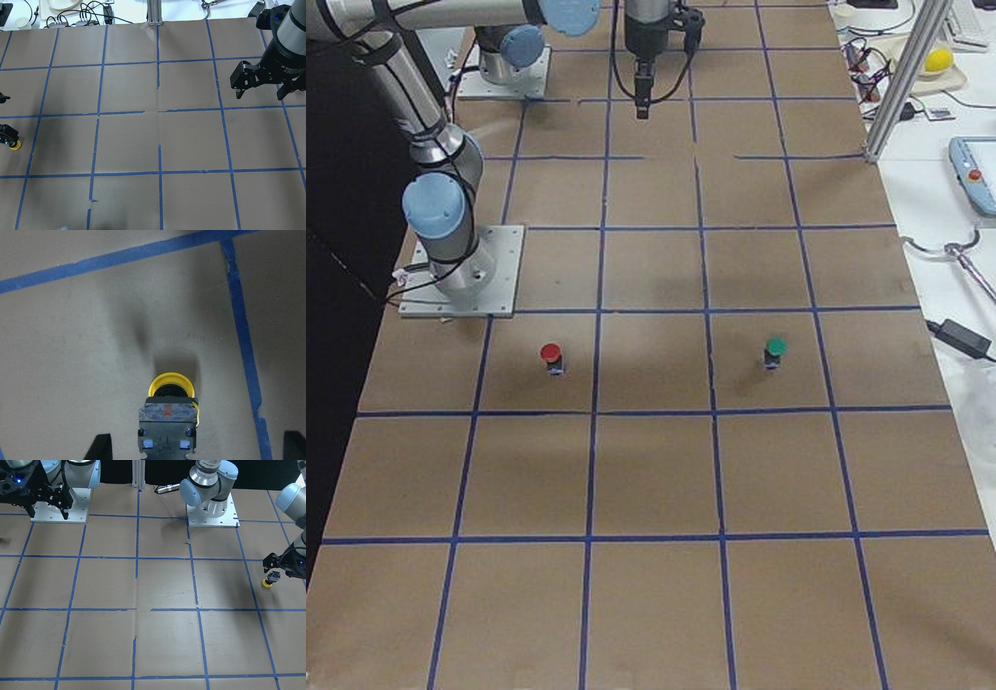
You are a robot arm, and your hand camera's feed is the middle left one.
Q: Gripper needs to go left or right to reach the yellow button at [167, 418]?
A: left
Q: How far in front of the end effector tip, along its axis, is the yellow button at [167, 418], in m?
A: 0.014 meters
